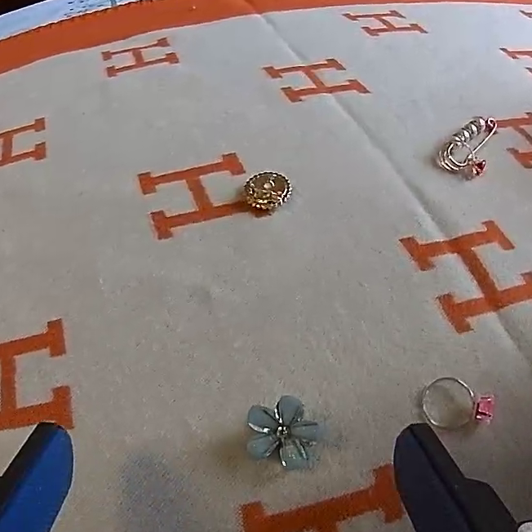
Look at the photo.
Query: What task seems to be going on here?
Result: The gripper seems to be about to pick up one of the small pieces of jewellery on the blanket.
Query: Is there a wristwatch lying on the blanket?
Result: No, there isn't.
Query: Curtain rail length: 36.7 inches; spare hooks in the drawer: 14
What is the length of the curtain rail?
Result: The curtain rail is 36.7 inches long.
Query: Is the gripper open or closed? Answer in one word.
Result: Open
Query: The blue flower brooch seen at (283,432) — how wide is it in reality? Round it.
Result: About 0.02 metres
